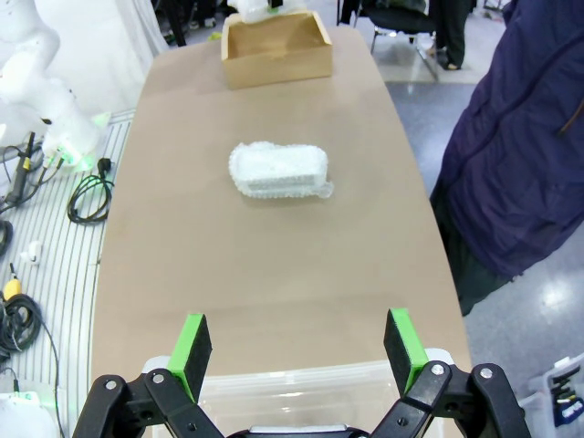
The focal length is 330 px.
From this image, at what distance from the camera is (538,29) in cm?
31.5

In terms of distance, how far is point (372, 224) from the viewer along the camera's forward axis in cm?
53.5

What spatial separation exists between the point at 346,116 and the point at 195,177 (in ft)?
1.073

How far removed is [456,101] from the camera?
1958 mm

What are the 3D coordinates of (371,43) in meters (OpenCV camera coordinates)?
(0.617, -1.420, 2.272)

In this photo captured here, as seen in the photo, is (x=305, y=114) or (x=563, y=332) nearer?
(x=305, y=114)

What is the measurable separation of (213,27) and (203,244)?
272.2 centimetres

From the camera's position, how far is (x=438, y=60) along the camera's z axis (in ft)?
7.134

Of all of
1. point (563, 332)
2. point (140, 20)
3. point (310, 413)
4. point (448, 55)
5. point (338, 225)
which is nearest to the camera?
point (310, 413)

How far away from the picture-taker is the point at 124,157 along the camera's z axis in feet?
2.137

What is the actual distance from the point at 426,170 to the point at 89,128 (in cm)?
159.1

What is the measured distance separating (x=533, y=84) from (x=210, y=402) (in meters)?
0.664

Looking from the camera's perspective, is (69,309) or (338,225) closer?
(338,225)

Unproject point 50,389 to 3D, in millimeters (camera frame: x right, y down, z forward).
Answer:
(-539, 364, 531)

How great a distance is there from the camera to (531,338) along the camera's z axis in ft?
4.031

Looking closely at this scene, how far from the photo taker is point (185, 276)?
0.513 m

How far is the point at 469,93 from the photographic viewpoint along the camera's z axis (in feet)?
6.582

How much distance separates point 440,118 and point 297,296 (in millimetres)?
1848

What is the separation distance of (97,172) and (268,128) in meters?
0.532

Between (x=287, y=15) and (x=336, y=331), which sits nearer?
(x=336, y=331)

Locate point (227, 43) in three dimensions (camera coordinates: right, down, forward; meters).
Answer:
(-0.153, -0.428, 0.691)

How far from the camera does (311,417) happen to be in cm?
40.6

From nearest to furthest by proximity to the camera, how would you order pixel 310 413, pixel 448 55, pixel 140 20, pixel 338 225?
pixel 310 413, pixel 338 225, pixel 140 20, pixel 448 55
